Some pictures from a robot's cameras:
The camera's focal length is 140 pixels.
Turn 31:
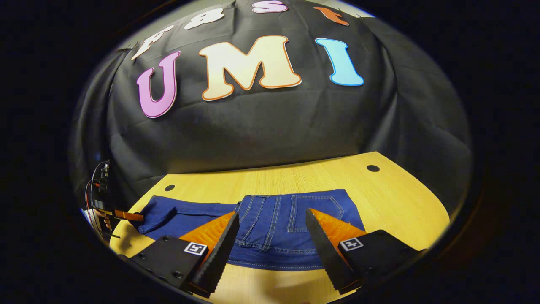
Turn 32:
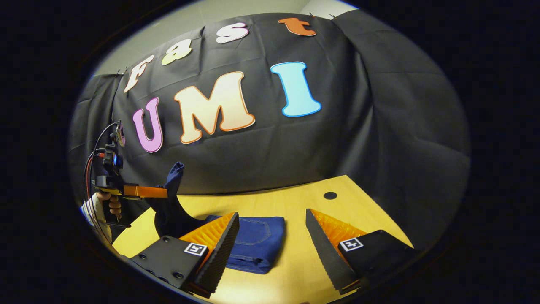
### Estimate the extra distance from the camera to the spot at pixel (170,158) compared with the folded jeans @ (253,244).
28.2 cm

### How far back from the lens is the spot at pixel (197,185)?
66.5 cm

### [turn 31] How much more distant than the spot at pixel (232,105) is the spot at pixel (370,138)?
8.0 cm

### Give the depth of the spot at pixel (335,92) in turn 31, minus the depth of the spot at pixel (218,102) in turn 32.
-9.2 cm

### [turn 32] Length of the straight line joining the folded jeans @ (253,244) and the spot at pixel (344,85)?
81.0 cm

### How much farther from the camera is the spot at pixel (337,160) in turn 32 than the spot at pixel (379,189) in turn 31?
29.7 cm

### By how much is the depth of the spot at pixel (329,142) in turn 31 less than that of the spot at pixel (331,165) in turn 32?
8.3 cm

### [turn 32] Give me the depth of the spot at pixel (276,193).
62.4 cm

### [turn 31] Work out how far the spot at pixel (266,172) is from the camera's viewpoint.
56.4 cm

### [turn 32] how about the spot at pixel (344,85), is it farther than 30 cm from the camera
yes

